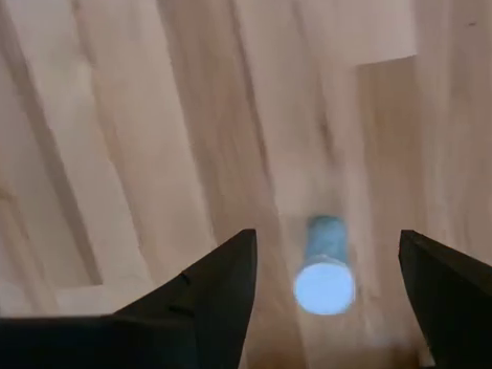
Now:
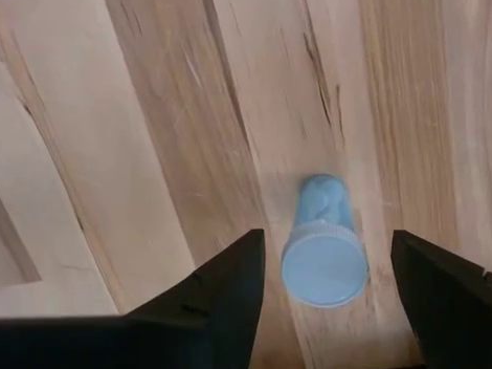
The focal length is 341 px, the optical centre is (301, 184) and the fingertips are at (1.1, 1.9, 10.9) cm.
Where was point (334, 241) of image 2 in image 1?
[333, 268]
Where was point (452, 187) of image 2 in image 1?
[427, 231]
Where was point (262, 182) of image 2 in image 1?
[281, 221]
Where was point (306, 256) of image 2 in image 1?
[312, 278]
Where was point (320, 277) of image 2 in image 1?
[322, 293]
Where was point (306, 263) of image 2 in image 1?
[312, 284]
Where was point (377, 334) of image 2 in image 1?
[367, 344]
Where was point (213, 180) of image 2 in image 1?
[243, 217]
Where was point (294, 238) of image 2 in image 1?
[304, 265]
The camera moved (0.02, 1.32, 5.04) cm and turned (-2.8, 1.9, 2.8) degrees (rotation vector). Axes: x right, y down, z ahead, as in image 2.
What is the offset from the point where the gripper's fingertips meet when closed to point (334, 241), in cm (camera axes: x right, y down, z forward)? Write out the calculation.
In image 1: (333, 268)
Lens distortion: small
Without the rotation = (333, 268) rotated by (2.8, -1.9, -2.8) degrees = (325, 249)
Disparity in x = 325 - 334 = -9 px, too small to triangulate
Depth: about 10.0 cm
Right of the camera = (x - centre x) * depth / focal length = (334 - 301) * 10.0 / 341 = 1.0 cm
Down from the camera = (y - centre y) * depth / focal length = (241 - 184) * 10.0 / 341 = 1.7 cm
From the fingertips = (right, down, depth) - fingertips = (1.0, 1.7, 10.0) - (1.1, 1.9, 10.9) = (-0.1, -0.2, -0.9) cm
Between the fingers? yes
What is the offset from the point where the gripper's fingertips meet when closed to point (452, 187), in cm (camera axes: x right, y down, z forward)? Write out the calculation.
In image 1: (427, 231)
Lens distortion: small
Without the rotation = (427, 231) rotated by (2.8, -1.9, -2.8) degrees = (415, 208)
Disparity in x = 415 - 452 = -37 px
Pixels from centre = 415 - 301 = 114 px
Depth = (focal length * move right - pixels from centre * move ahead) / disparity = (341 * 0.02 - 114 * 5.04) / (-37) = (6.82 - 574.56) / (-37) = -567.74 / (-37) = 15.3 cm
Right of the camera = (x - centre x) * depth / focal length = (452 - 301) * 15.3 / 341 = 6.8 cm
Down from the camera = (y - centre y) * depth / focal length = (187 - 184) * 15.3 / 341 = 0.1 cm
From the fingertips = (right, down, depth) - fingertips = (6.8, 0.1, 15.3) - (1.1, 1.9, 10.9) = (5.7, -1.8, 4.4) cm
Between the fingers? no
